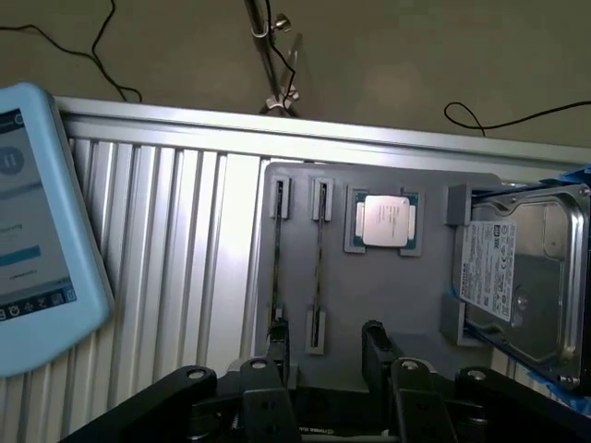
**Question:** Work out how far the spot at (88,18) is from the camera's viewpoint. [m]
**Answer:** Looks like 1.235 m.

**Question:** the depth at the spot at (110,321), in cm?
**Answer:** Approximately 33.4 cm.

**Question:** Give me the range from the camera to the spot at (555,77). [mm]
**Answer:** It's roughly 1193 mm from the lens.

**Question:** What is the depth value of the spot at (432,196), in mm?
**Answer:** 314 mm or so.

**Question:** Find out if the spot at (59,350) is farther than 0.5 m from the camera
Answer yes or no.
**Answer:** no

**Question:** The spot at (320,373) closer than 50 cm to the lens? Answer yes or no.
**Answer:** yes

